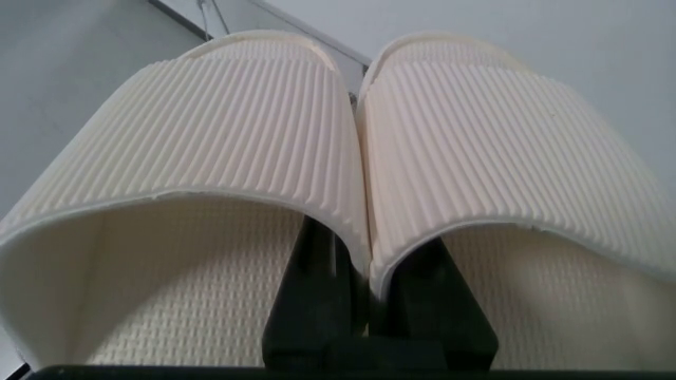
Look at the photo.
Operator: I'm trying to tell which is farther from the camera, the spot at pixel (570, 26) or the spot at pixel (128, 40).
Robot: The spot at pixel (128, 40)
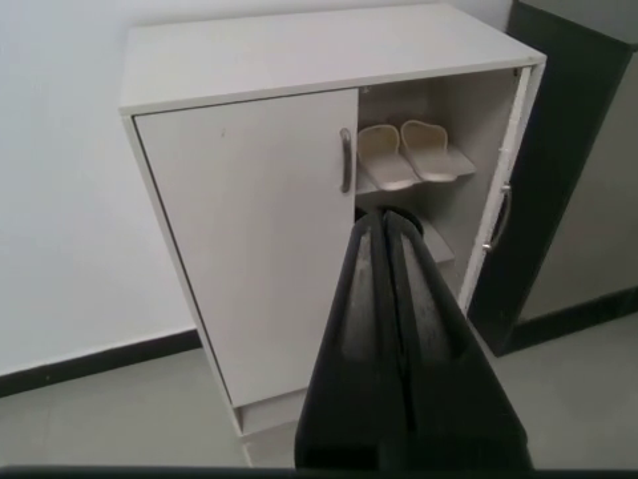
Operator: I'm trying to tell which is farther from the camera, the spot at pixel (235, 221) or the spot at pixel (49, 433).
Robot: The spot at pixel (49, 433)
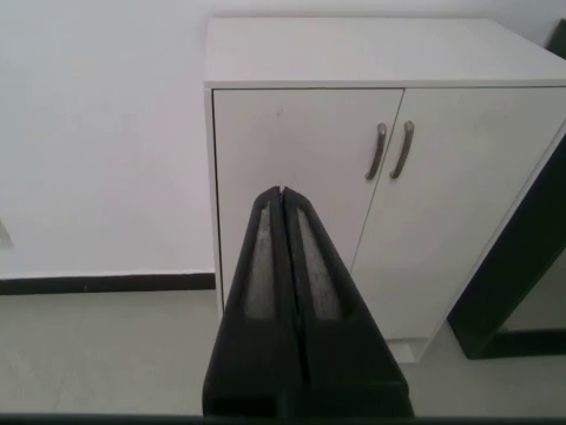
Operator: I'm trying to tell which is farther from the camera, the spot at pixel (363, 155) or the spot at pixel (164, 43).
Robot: The spot at pixel (164, 43)
